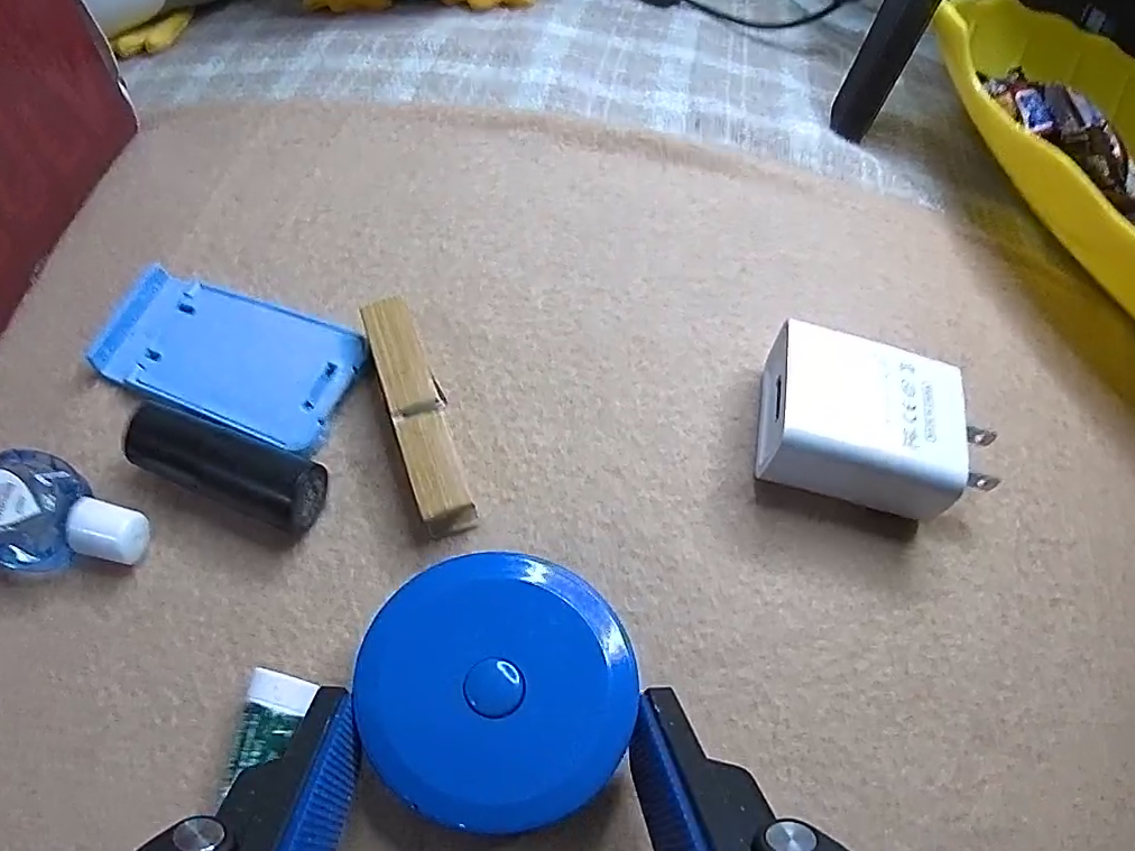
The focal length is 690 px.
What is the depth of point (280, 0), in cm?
25.6
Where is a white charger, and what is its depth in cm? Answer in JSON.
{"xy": [866, 422], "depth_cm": 13.1}
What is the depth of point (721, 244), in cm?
17.8
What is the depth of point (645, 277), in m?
0.17
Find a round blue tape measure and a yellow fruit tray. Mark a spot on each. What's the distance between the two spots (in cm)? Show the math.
Round blue tape measure: pixel (498, 675), depth ~ 12.1 cm
Yellow fruit tray: pixel (984, 33), depth ~ 17.5 cm
Gap in the image plane ~ 30.6 cm
Depth gap = 17.5 - 12.1 = 5.4 cm
Straight-line distance = sqrt(gap in the image plane**2 + depth gap**2) = sqrt(30.6**2 + 5.4**2) = 31.1 cm
